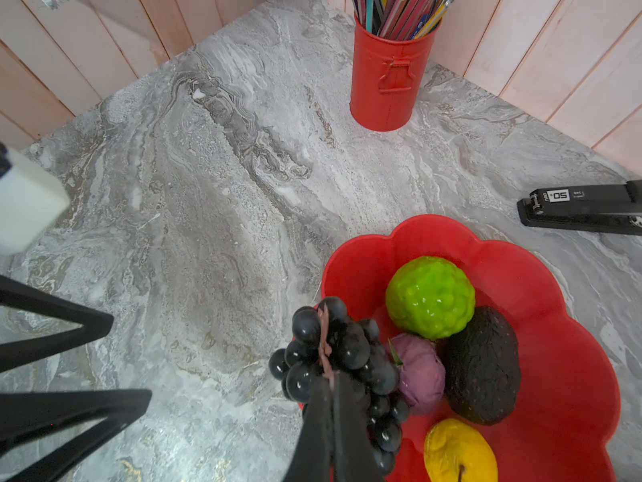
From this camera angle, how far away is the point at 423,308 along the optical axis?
21.5cm

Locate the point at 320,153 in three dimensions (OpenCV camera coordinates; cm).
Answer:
(-0.1, -11.1, 36.1)

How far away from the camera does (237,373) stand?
267 millimetres

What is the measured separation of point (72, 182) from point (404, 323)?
17.16 inches

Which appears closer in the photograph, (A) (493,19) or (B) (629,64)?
(B) (629,64)

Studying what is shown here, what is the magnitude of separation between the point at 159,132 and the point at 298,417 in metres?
0.384

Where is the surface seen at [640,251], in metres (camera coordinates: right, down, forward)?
(0.364, 0.011, 0.295)

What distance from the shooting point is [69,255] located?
32.0 cm

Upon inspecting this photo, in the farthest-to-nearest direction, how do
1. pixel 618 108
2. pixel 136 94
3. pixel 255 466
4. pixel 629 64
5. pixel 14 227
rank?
1. pixel 136 94
2. pixel 618 108
3. pixel 629 64
4. pixel 255 466
5. pixel 14 227

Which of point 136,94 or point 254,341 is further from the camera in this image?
point 136,94

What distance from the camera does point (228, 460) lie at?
24.2 cm

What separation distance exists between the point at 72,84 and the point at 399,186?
0.518m

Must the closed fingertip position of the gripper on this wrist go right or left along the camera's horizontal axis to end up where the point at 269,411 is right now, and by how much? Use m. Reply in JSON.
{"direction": "left", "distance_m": 0.050}

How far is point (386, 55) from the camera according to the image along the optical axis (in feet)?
0.920

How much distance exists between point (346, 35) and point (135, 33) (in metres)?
0.343

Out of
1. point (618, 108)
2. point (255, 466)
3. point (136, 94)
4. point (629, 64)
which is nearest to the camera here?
point (255, 466)

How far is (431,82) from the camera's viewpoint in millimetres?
405

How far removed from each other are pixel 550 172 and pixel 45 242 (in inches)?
24.62

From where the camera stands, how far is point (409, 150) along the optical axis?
1.170 ft

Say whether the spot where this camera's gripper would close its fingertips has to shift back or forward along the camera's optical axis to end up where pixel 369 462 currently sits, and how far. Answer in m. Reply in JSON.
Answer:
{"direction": "back", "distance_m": 0.035}

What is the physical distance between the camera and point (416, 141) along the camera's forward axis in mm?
362

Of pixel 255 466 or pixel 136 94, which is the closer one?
pixel 255 466

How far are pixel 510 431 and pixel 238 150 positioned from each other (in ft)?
1.340

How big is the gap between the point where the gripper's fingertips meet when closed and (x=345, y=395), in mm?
16

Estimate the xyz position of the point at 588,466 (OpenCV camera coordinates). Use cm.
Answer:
(19.5, 15.3, 19.3)

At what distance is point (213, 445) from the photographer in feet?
0.807

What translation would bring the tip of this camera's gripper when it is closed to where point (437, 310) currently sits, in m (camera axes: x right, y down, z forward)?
(0.091, 0.003, 0.117)
